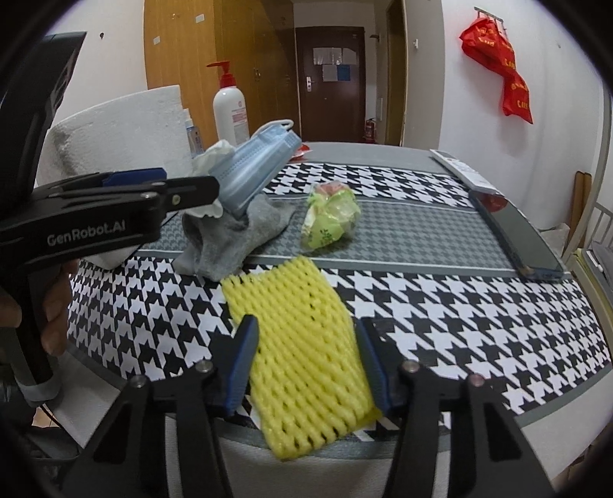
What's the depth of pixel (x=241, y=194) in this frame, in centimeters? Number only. 18.2
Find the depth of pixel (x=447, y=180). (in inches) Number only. 12.2
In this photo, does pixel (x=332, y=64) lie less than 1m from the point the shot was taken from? No
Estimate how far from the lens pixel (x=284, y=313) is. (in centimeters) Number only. 12.8
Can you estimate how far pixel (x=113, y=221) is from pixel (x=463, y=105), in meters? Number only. 1.434
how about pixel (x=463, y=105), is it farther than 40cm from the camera Yes
